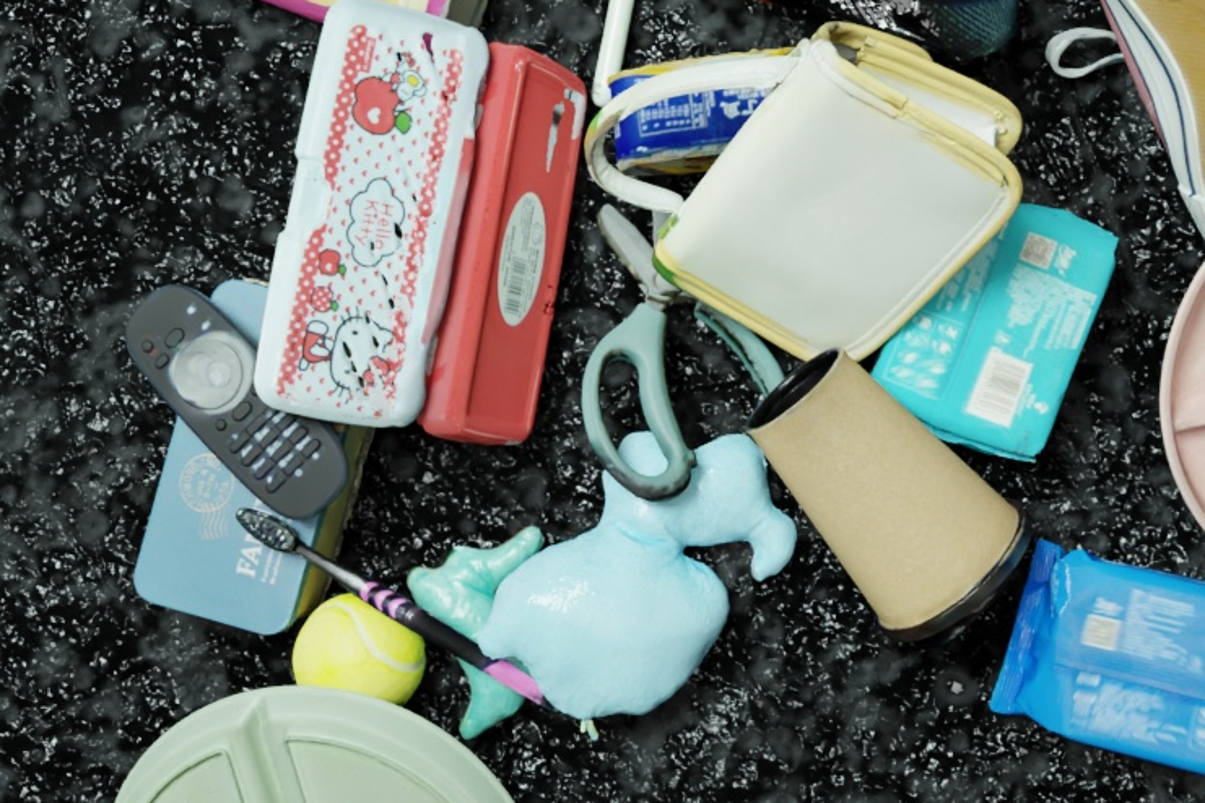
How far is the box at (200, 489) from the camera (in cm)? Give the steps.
Edges: (261, 282), (164, 608)
Real size across the line of sight ≈ 17.5 cm
Size in the image = √((261 - 164)² + (608 - 282)²) = 340 px
Focal length ≈ 1490 px
Distance = focal length × real size / size in the image = 1490 × 17.5 / 340 = 76.7 cm
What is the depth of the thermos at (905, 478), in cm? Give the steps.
Edges: (805, 361), (978, 609)
Real size across the line of sight ≈ 14.6 cm
Size in the image = √((978 - 805)² + (609 - 361)²) = 302 px
Distance = focal length × real size / size in the image = 1490 × 14.6 / 302 = 72.0 cm
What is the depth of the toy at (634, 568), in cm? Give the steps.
Edges: (764, 456), (540, 684)
Real size across the line of sight ≈ 16.2 cm
Size in the image = √((764 - 540)² + (684 - 456)²) = 320 px
Distance = focal length × real size / size in the image = 1490 × 16.2 / 320 = 75.4 cm
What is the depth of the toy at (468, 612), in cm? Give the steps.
Edges: (469, 546), (469, 740)
Real size across the line of sight ≈ 10.1 cm
Size in the image = 740 - 546 = 194 px
Distance = focal length × real size / size in the image = 1490 × 10.1 / 194 = 77.6 cm
